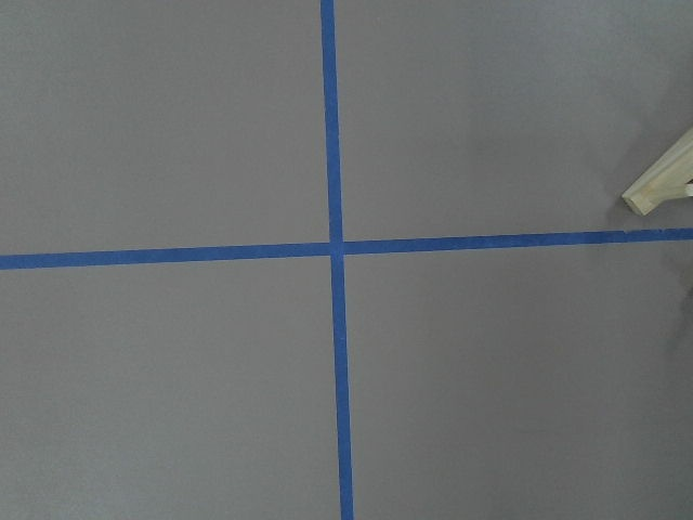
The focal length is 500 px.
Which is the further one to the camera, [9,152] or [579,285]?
[579,285]

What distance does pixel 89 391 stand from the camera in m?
0.367

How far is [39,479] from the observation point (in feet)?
1.202

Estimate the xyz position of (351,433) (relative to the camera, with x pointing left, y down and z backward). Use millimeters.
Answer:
(-4, 133, -391)

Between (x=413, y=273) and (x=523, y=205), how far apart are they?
10.3 cm

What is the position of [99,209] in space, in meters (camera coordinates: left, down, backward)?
(0.178, -0.038, -0.361)

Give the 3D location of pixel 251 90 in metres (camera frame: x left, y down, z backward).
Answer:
(0.069, -0.126, -0.369)

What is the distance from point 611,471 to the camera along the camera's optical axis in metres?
0.417

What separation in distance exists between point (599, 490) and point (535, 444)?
71 millimetres

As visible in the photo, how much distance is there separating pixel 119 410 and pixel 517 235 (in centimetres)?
33.0

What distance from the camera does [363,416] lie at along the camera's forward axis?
391 millimetres

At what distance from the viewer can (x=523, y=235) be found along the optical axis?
15.67 inches

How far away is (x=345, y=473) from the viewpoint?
0.392 metres

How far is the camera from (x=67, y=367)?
365mm

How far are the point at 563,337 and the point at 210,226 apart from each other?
0.955 feet

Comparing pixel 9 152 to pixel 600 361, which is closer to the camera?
pixel 9 152

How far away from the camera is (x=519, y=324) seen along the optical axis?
0.401 meters

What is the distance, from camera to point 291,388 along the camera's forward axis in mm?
384

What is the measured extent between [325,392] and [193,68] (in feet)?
0.851

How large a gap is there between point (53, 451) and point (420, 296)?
295mm
